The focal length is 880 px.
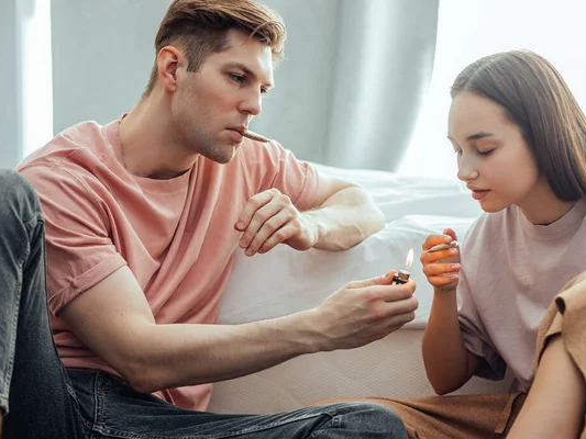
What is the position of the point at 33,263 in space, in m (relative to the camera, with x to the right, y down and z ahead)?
(-0.34, 0.06, 1.16)

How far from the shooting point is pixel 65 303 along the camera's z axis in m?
1.31

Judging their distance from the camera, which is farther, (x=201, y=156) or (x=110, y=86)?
(x=110, y=86)

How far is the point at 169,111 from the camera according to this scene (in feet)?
5.24

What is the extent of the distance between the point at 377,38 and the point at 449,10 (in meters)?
0.27

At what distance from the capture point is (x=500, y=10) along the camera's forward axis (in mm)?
3059

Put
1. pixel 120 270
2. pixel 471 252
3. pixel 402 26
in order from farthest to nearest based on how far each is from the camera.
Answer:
1. pixel 402 26
2. pixel 471 252
3. pixel 120 270

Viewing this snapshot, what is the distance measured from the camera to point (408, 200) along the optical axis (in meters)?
1.99

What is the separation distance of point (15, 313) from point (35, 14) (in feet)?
7.08

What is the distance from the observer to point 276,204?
154 centimetres

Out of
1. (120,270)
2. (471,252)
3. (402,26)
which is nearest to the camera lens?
(120,270)

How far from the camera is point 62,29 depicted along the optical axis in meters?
3.22

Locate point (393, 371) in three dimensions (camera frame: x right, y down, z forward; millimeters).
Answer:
(189, 288, 1657)

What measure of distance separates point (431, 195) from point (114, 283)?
0.92 metres

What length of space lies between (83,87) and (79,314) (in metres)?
2.09

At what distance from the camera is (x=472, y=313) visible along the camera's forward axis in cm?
159

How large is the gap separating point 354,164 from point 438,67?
461mm

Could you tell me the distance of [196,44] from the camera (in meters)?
1.58

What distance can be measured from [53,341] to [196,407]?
39cm

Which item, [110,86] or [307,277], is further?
[110,86]

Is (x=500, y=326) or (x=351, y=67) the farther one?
(x=351, y=67)

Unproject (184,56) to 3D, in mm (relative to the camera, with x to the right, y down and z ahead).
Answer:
(-197, -296, 1589)

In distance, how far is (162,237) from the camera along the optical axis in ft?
5.05
